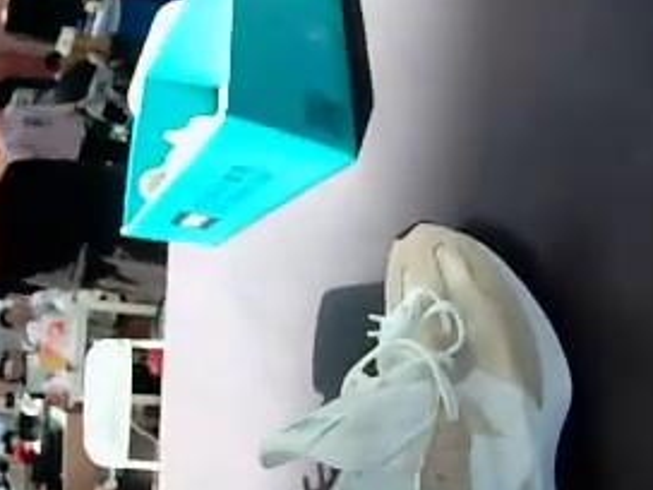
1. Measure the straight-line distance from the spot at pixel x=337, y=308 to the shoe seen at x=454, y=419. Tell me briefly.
Straight-line distance, the spot at pixel x=337, y=308 to the shoe seen at x=454, y=419: 10.2 in.
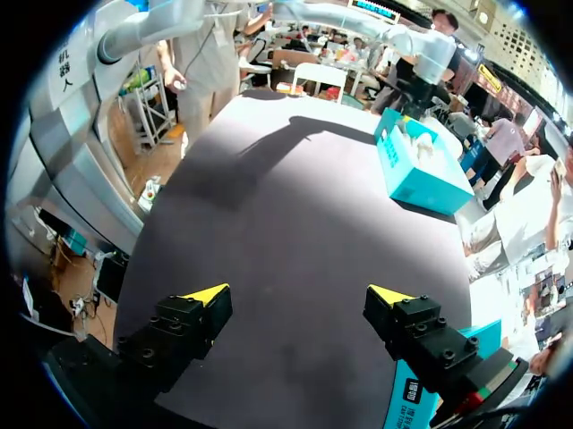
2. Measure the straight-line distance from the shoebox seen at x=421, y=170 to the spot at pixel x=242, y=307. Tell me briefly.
Straight-line distance, the shoebox seen at x=421, y=170 to the spot at pixel x=242, y=307: 20.7 in.
